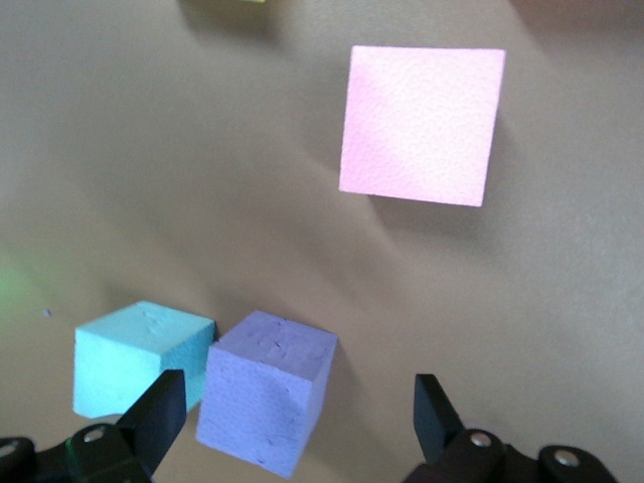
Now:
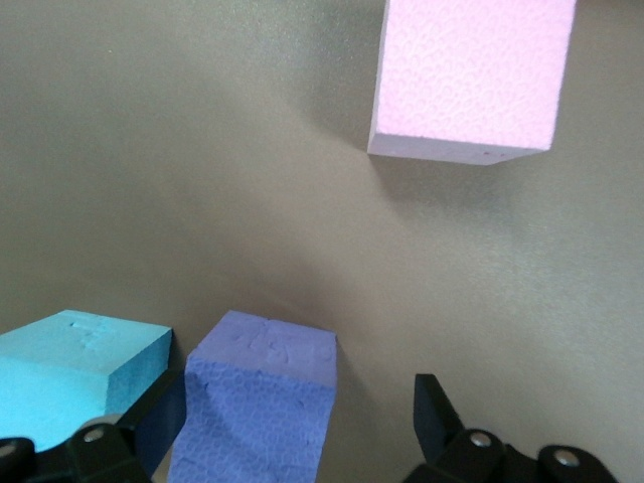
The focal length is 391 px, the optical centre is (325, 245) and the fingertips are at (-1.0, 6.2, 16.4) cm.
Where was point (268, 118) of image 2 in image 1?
[281, 159]
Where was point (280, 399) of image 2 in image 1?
[272, 385]
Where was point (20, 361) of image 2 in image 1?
[107, 339]
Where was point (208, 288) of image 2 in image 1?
[242, 291]
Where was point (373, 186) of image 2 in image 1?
[369, 216]
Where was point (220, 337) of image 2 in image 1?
[239, 333]
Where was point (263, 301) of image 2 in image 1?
[282, 304]
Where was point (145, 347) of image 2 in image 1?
[190, 335]
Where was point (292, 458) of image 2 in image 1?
[280, 429]
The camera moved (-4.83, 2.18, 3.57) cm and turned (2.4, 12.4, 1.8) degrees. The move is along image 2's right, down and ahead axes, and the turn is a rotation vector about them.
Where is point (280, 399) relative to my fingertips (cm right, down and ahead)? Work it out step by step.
Same point in image 1: (272, 385)
Lens distortion: small
Without the rotation = (272, 385) rotated by (-2.4, -12.4, -1.8) degrees = (185, 415)
Shift in x = 185 - 280 = -95 px
Pixels from centre = 185 - 325 = -140 px
Depth = (focal length × move right - pixels from centre × move ahead) / shift = (391 × (-4.83) - (-140) × 3.57) / (-95) = (-1888.53 - (-499.8)) / (-95) = -1388.73 / (-95) = 14.6 cm
Right of the camera = (x - centre x) × depth / focal length = (280 - 325) × 14.6 / 391 = -1.7 cm
Down from the camera = (y - centre y) × depth / focal length = (399 - 245) × 14.6 / 391 = 5.8 cm
Offset = (right, down, depth) - fingertips = (-1.7, 5.8, 14.6) - (-1.0, 6.2, 16.4) = (-0.7, -0.4, -1.8) cm
Would closing now pinch that exact spot? yes
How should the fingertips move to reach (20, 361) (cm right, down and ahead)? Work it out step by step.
Same point in image 1: (107, 339)
Lens distortion: small
Without the rotation = (107, 339) rotated by (-2.4, -12.4, -1.8) degrees = (-21, 383)
Shift in x = -21 - 20 = -41 px
Pixels from centre = -21 - 325 = -346 px
Depth = (focal length × move right - pixels from centre × move ahead) / shift = (391 × (-4.83) - (-346) × 3.57) / (-41) = (-1888.53 - (-1235.22)) / (-41) = -653.31 / (-41) = 15.9 cm
Right of the camera = (x - centre x) × depth / focal length = (20 - 325) × 15.9 / 391 = -12.4 cm
Down from the camera = (y - centre y) × depth / focal length = (361 - 245) × 15.9 / 391 = 4.7 cm
Offset = (right, down, depth) - fingertips = (-12.4, 4.7, 15.9) - (-1.0, 6.2, 16.4) = (-11.4, -1.5, -0.5) cm
Would closing now pinch that exact spot? no
